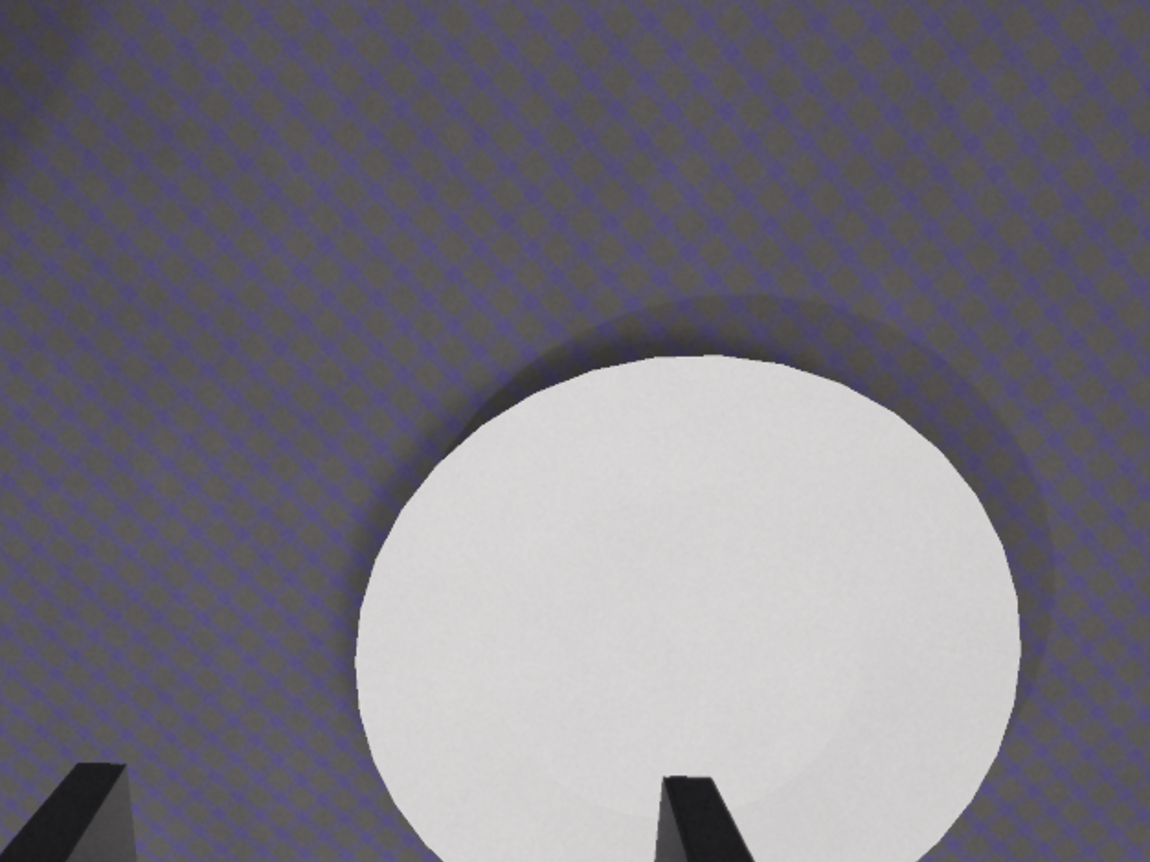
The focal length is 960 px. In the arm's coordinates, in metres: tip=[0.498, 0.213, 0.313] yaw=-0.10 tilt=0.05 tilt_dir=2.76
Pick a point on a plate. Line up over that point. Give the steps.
Plate: at (686, 640)
Spot straight below the gripper: (483, 444)
Error right in the picture ≈ 0.079 m
Error up in the picture ≈ -0.078 m
Picture right, in the arm's axes = (cos(yaw), sin(yaw)) = (cos(-0.10), sin(-0.10)) = (0.995, -0.100)
Picture up, in the arm's axes = (-sin(yaw), cos(yaw)) = (0.100, 0.995)
Move = error right × picture right + error up × picture up = 0.079 × (0.995, -0.100) + (-0.078) × (0.100, 0.995) = (0.071, -0.086) m
New position = tip + move = (0.498, 0.213) + (0.071, -0.086) = (0.569, 0.127) m
Distance to move = √(0.071² + (-0.086)²) = 0.112 m
Lined up already (within 0.02 m)? 0.112 ≥ 0.02, so no
